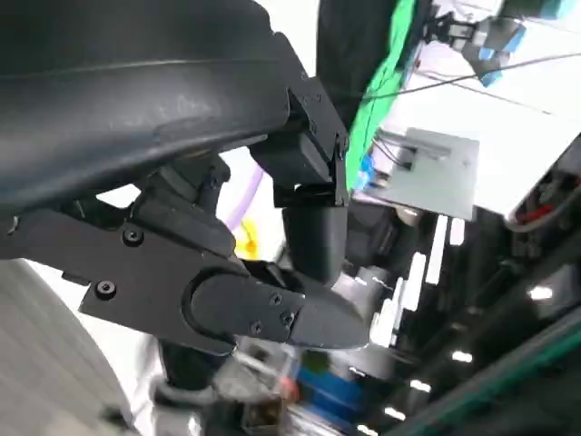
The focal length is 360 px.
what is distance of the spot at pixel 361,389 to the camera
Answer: That's 528.1 cm.
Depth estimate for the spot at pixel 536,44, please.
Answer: The camera is 178.5 cm from the spot at pixel 536,44.
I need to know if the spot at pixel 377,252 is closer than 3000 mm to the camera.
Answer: yes
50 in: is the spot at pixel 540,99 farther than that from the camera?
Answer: yes
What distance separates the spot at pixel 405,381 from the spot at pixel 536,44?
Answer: Best guess: 470.0 cm.
